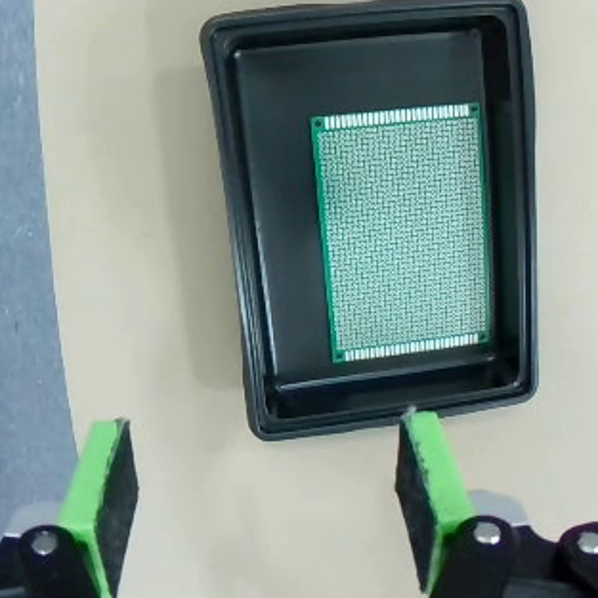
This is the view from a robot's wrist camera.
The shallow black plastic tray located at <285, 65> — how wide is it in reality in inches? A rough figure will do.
5 inches
